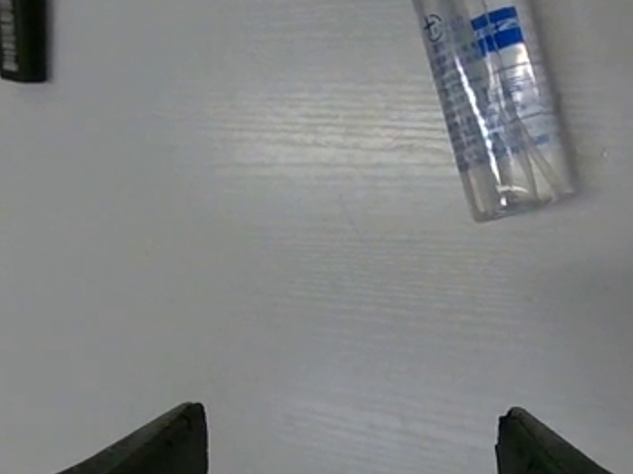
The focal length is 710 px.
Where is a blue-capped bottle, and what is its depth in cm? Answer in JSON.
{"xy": [508, 137], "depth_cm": 23.2}
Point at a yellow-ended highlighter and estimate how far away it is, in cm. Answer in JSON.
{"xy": [31, 55], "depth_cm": 32.3}
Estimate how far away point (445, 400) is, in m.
0.292
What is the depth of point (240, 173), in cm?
30.3
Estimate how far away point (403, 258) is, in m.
0.282
